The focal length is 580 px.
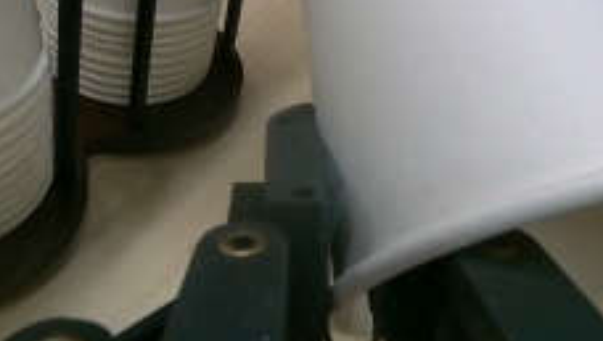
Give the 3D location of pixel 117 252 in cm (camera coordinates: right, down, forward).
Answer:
(-6.5, 2.9, 20.3)

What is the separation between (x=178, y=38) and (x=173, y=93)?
0.094 feet

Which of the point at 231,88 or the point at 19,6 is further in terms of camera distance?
the point at 231,88

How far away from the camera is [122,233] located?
8.20 inches

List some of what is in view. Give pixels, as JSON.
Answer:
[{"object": "white paper cup", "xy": [517, 51]}]

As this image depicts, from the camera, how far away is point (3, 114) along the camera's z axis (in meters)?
0.153

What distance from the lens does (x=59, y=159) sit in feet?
0.646

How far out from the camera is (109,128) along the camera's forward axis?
0.229 m

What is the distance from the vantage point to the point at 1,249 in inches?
7.05

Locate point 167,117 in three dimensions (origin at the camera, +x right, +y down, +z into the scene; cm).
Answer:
(-5.7, -2.3, 24.1)

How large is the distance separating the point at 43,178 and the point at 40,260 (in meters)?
0.027

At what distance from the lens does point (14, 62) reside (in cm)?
15.1

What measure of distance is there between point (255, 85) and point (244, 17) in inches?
2.58

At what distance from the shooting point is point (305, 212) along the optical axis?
0.246ft

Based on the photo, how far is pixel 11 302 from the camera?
0.181 m

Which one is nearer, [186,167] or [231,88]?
[186,167]

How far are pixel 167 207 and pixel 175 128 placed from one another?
3.6 centimetres
